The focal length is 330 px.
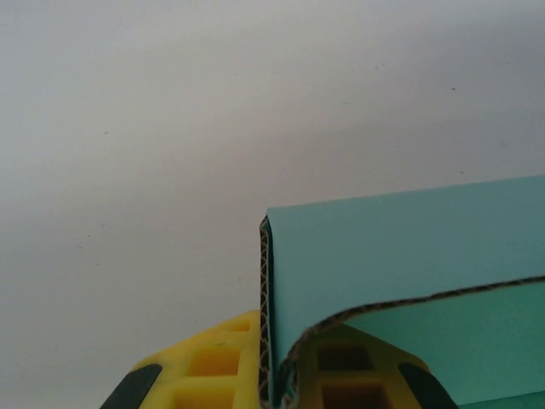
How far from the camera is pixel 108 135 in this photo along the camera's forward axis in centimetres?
22.6

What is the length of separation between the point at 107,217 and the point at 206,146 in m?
0.075

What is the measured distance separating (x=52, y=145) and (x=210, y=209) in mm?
131

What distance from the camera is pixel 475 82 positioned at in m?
0.192

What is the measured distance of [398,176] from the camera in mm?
182

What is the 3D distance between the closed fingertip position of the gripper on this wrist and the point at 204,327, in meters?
0.092

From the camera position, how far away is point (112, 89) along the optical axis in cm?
23.8

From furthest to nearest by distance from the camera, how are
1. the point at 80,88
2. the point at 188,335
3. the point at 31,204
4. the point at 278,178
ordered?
1. the point at 80,88
2. the point at 31,204
3. the point at 278,178
4. the point at 188,335

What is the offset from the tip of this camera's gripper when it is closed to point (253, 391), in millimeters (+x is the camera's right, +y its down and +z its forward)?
(-5, -3, -38)

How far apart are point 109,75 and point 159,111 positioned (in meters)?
0.057

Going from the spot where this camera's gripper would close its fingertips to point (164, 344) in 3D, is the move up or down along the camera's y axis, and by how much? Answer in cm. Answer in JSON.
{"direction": "down", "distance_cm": 3.9}

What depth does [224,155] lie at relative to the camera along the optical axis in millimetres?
205

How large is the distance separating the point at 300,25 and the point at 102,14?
6.40 inches

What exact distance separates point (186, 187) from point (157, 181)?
21mm

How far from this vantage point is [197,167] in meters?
0.205

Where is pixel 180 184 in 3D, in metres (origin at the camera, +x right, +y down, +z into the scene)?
(-0.055, -0.012, 0.204)

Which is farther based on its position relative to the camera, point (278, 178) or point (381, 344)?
point (278, 178)

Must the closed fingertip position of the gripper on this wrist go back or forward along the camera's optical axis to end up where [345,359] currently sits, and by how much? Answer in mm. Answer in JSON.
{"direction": "back", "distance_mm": 22}

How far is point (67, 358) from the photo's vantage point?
0.180 meters

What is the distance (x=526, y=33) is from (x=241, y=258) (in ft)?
0.697

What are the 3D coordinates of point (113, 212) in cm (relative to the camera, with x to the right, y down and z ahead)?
(-9.6, 0.5, 20.5)

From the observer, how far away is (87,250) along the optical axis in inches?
7.86

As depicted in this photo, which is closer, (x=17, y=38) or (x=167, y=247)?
(x=167, y=247)

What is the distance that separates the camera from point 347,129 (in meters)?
0.196

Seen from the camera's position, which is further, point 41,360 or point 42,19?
point 42,19

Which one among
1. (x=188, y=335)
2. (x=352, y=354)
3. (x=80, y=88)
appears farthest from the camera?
(x=80, y=88)

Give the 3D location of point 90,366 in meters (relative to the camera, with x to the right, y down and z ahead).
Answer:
(-0.096, 0.087, 0.177)
